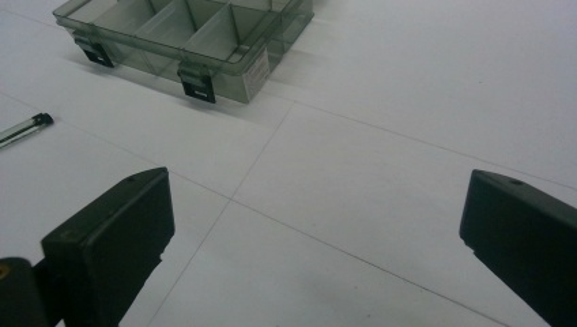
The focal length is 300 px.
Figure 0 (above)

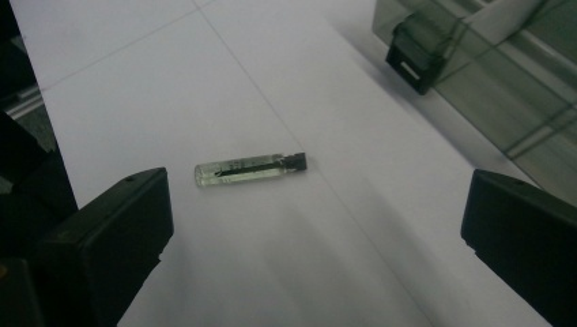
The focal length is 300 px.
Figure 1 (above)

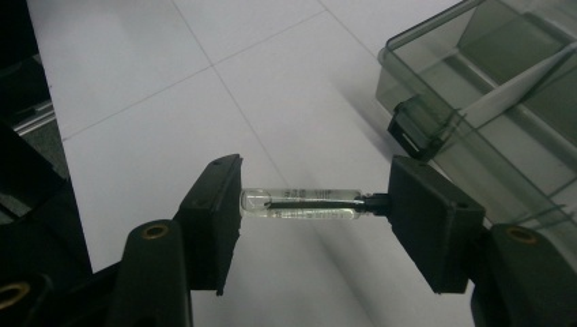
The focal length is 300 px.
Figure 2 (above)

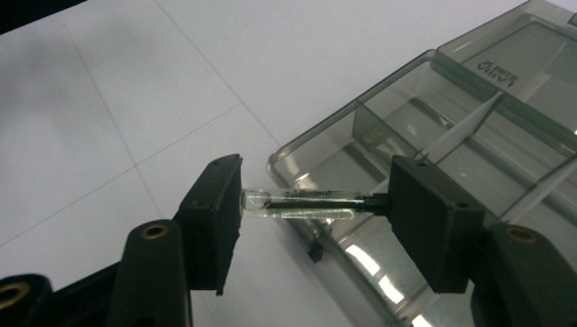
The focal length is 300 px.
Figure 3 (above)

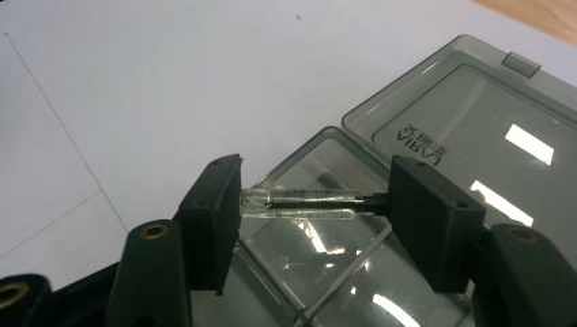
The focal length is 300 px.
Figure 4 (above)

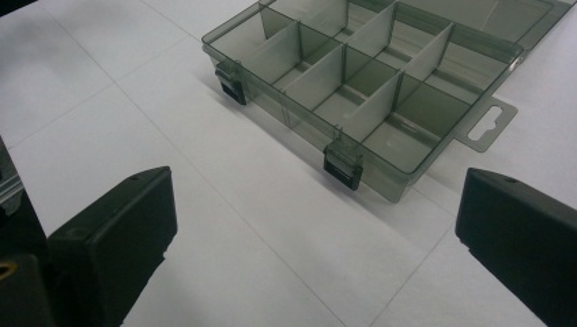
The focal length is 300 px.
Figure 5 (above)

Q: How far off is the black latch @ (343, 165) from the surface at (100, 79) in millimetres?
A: 267 millimeters
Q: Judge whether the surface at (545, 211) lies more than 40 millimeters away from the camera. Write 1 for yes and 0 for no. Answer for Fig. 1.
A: 1
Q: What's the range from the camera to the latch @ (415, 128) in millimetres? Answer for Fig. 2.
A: 137 millimeters
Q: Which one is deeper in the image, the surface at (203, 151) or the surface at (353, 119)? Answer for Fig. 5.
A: The surface at (203, 151)
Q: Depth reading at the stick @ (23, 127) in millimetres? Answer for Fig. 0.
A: 233 millimeters
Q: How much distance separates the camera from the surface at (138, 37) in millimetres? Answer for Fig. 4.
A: 238 millimeters
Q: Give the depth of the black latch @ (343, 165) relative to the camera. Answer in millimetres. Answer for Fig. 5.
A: 180 millimeters
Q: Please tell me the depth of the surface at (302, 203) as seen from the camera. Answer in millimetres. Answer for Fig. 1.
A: 135 millimeters
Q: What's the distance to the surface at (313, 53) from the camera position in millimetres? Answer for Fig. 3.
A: 255 millimeters
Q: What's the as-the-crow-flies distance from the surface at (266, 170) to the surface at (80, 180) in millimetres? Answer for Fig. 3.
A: 136 millimeters
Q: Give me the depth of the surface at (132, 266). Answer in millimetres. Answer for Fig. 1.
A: 70 millimeters
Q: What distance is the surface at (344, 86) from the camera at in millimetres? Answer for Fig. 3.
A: 233 millimeters
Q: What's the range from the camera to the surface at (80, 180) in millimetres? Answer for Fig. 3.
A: 213 millimeters
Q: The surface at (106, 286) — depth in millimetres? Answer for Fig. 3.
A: 60 millimeters
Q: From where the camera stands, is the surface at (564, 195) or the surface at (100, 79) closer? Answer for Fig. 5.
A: The surface at (564, 195)
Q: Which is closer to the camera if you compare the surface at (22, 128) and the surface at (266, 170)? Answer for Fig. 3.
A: The surface at (266, 170)
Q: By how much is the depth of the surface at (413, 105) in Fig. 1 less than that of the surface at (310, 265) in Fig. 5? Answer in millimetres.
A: 28 millimeters
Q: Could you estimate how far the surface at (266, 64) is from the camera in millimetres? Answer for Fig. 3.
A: 254 millimeters
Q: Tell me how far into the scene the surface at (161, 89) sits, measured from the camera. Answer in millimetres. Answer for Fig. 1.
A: 167 millimeters
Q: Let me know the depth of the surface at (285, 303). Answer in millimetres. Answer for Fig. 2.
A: 135 millimeters
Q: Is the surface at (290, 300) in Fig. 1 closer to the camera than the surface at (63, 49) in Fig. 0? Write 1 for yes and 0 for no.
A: 1
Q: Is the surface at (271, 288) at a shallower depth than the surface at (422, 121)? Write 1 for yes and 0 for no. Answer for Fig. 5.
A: 1
